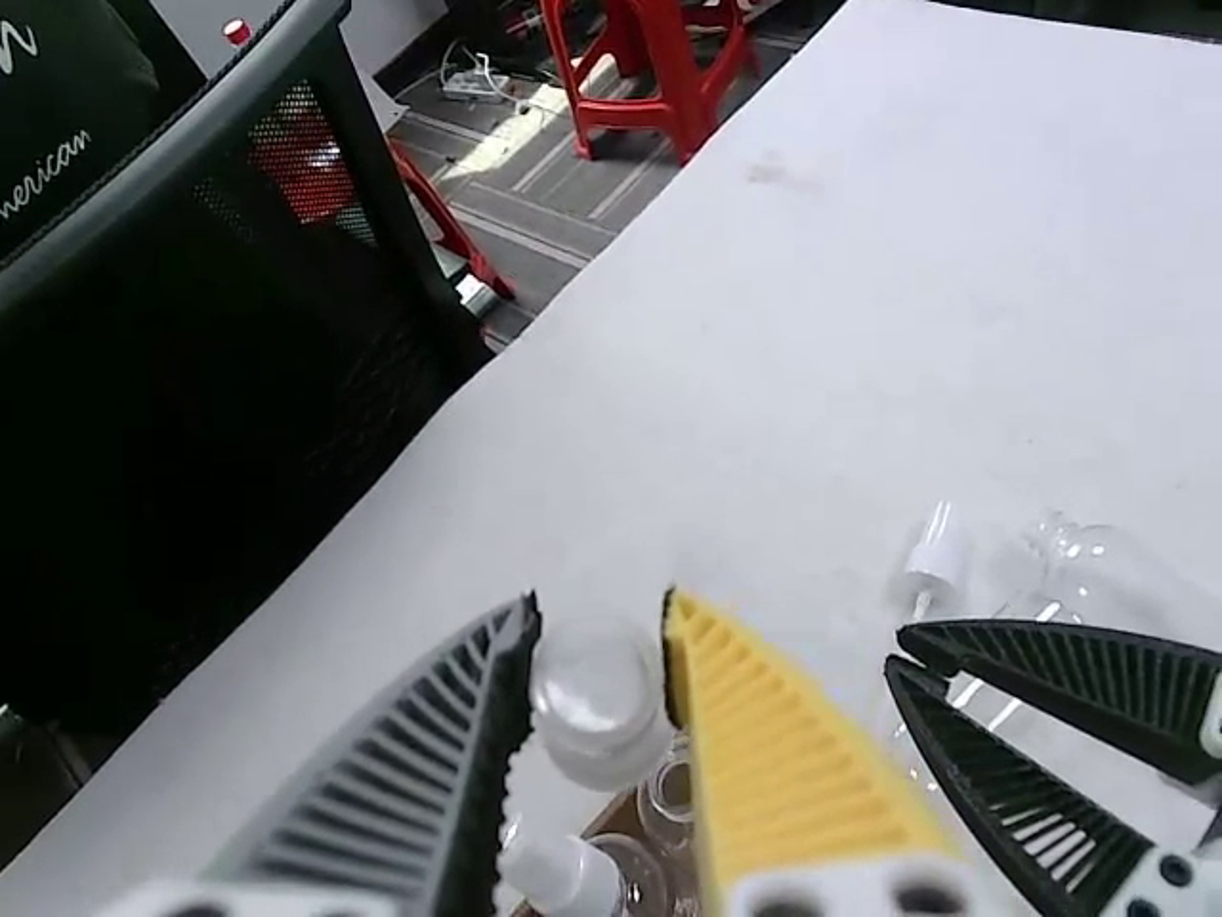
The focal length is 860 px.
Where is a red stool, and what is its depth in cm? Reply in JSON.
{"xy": [684, 104], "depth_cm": 177.0}
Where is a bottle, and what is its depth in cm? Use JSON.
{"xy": [1100, 572], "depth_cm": 38.8}
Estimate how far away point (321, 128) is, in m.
0.498
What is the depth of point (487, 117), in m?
2.310
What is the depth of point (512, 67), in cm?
241.9
